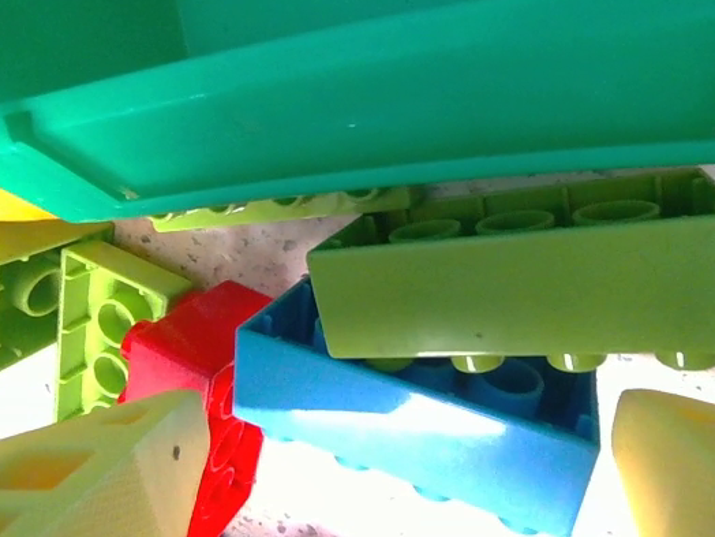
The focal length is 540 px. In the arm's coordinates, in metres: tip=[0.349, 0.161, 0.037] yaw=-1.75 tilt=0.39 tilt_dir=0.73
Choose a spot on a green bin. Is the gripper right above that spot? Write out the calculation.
Green bin: pixel (371, 89)
Where the gripper would land: (408, 415)
Error right in the picture ≈ 0.001 m
Error up in the picture ≈ 0.055 m
Picture right, in the arm's axes = (cos(yaw), sin(yaw)) = (cos(-1.75), sin(-1.75)) = (-0.178, -0.984)
Picture up, in the arm's axes = (-sin(yaw), cos(yaw)) = (0.984, -0.178)
Move = error right × picture right + error up × picture up = 0.001 × (-0.178, -0.984) + 0.055 × (0.984, -0.178) = (0.054, -0.011) m
Target = tip + move = (0.349, 0.161) + (0.054, -0.011) = (0.403, 0.150) m
Length of the move = √(0.054² + (-0.011)²) = 0.055 m
Lined up (within 0.02 m)? 0.055 ≥ 0.02, so no
